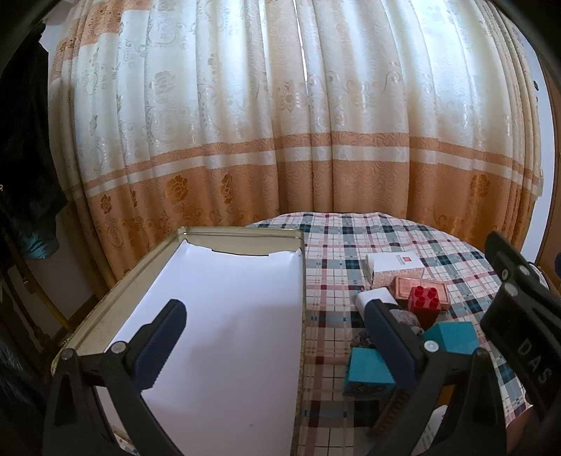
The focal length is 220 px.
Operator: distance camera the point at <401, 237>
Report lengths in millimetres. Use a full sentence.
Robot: The camera sees the point at <401, 237> at a depth of 336 mm.
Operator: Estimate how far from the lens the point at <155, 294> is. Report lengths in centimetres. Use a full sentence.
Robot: Looking through the camera, the point at <155, 294> is about 23.5 cm away.
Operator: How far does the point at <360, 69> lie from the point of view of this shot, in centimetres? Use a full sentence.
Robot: The depth of the point at <360, 69> is 33.8 cm.
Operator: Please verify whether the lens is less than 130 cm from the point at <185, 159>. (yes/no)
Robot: Yes
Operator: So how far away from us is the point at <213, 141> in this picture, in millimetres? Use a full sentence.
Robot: The estimated depth of the point at <213, 141> from the camera is 464 mm.
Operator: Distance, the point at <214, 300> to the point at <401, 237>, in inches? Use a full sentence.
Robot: A straight line from the point at <214, 300> to the point at <401, 237> would be 12.7 in long.
